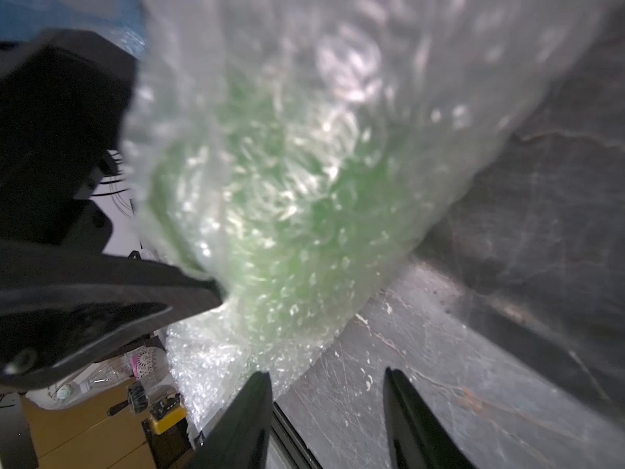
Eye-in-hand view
pixel (158, 395) further from lens than pixel (476, 414) Yes.
What's the z-distance of pixel (593, 95) from the camera? 0.063 m.
Please determine how far apart pixel (476, 414) and pixel (593, 95) are. 0.115 m.
does pixel (480, 280) sit closer to the lens than pixel (310, 431) does Yes.
Given 0.067 m, is pixel (385, 434) nearer the camera than that? No.
